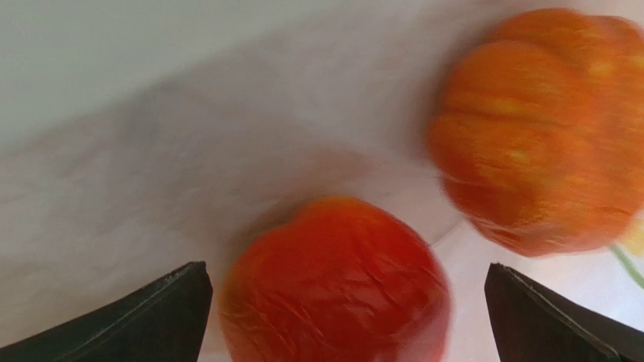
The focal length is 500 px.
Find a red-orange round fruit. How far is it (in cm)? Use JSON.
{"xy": [334, 296], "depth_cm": 13.3}
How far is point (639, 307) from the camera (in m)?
0.290
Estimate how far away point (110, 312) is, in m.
0.096
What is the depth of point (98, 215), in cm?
12.9
